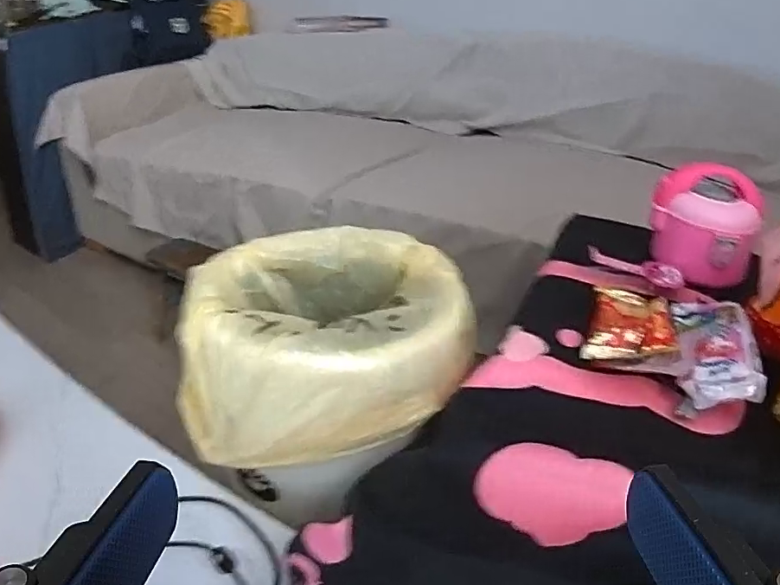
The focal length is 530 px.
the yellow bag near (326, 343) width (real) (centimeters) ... 23
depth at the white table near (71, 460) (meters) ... 0.41
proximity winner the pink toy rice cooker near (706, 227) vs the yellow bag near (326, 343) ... yellow bag
